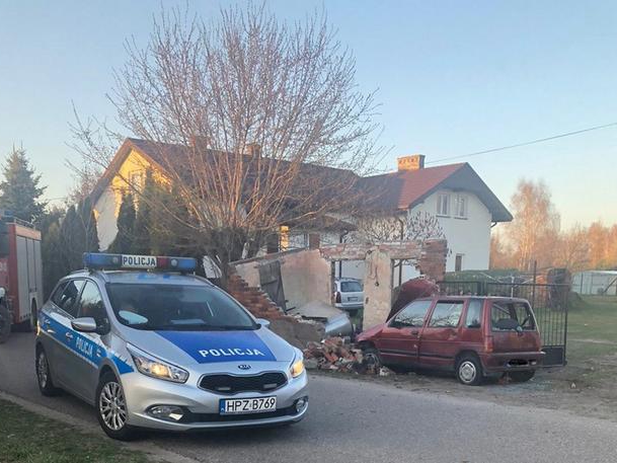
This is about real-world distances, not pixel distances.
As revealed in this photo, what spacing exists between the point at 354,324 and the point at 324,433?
10.5 m

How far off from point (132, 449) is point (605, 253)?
250ft

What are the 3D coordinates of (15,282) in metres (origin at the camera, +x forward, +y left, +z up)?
(14.80, 7.09, -1.23)

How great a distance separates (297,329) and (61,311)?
6463 millimetres

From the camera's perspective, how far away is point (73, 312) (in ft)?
23.8

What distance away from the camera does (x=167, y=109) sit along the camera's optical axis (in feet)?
49.7

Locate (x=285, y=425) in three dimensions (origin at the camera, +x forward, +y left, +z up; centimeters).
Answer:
(593, 23, -187)

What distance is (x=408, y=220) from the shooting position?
27.2 metres

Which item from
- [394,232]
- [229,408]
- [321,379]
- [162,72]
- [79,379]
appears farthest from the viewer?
[394,232]

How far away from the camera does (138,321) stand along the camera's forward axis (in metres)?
6.23

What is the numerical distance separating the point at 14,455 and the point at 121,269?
3.21 m

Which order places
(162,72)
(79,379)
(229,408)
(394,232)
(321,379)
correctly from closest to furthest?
(229,408), (79,379), (321,379), (162,72), (394,232)

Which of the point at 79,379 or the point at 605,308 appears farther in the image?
the point at 605,308

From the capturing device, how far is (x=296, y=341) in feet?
43.4

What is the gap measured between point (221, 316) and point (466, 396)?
4107 millimetres

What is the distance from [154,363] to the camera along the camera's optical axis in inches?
216

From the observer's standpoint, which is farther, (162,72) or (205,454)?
(162,72)

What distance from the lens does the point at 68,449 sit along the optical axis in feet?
17.3

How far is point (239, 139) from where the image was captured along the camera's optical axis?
15.2 m

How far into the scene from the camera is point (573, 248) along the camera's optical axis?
212 feet

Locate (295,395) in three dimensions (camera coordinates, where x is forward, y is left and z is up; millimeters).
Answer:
(5843, 126, -1565)

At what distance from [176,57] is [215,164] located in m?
2.77

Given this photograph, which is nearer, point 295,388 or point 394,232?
point 295,388
